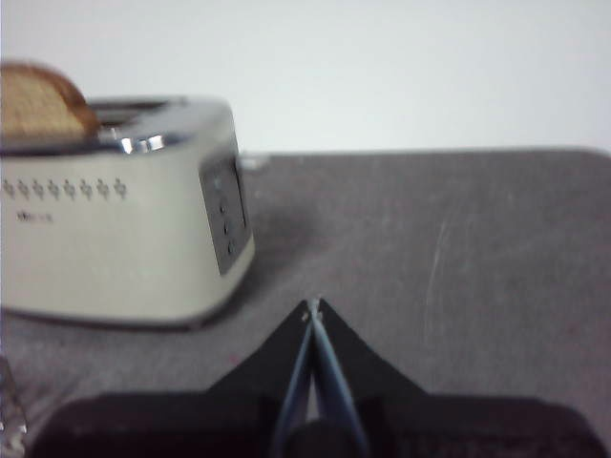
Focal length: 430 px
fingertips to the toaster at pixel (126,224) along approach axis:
20.0 cm
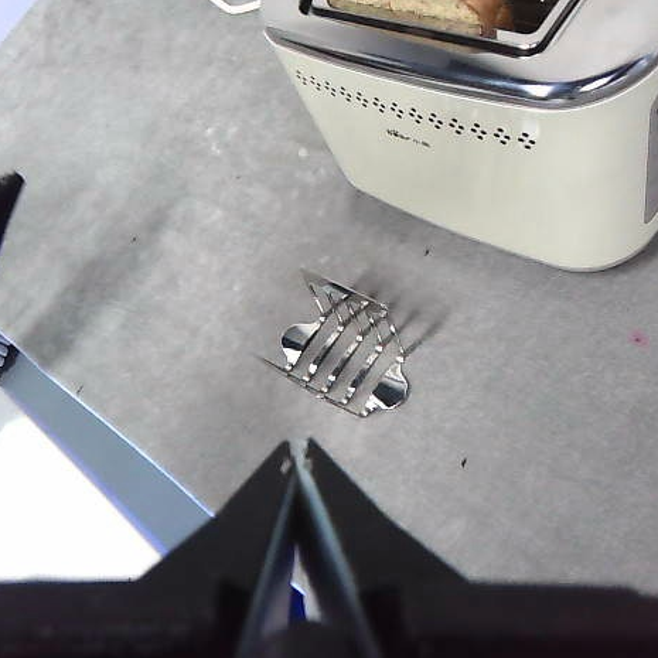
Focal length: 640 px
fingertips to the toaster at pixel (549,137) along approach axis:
22.1 cm
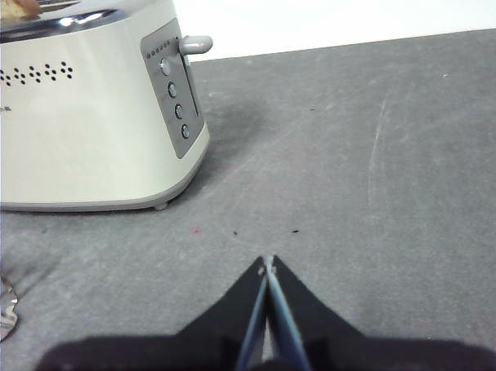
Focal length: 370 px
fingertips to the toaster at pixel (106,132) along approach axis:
19.8 cm
